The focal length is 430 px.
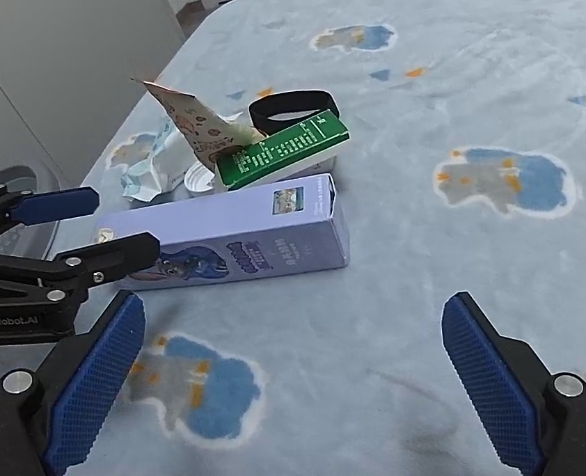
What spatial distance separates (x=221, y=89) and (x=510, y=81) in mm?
266

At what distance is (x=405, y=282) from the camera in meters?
0.218

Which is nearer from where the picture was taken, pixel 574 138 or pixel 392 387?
pixel 392 387

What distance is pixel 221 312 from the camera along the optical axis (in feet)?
0.789

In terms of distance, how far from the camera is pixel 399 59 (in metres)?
0.342

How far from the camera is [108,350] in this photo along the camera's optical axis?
0.306 ft

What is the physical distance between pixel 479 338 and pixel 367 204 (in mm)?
169

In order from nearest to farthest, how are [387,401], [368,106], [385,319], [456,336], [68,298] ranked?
[456,336]
[68,298]
[387,401]
[385,319]
[368,106]

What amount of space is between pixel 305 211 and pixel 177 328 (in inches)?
4.11

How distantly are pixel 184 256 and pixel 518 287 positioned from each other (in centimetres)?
17.6

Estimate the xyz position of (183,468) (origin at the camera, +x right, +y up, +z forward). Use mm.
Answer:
(-54, -117, 187)

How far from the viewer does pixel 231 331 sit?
231 millimetres

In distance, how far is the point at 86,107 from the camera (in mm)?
736

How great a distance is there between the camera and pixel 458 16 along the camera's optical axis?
1.190ft

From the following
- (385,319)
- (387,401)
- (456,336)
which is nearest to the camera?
(456,336)

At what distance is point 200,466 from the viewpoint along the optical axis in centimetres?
18.6

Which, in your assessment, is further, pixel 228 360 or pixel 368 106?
pixel 368 106

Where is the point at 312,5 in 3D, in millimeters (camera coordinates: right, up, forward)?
(24, 286, 471)

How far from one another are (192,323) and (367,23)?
1.130 ft

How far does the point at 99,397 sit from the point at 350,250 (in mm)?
174

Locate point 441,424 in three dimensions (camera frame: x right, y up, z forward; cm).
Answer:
(6.4, -8.4, 16.8)

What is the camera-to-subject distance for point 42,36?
605 mm

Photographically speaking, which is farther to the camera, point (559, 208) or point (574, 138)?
point (574, 138)
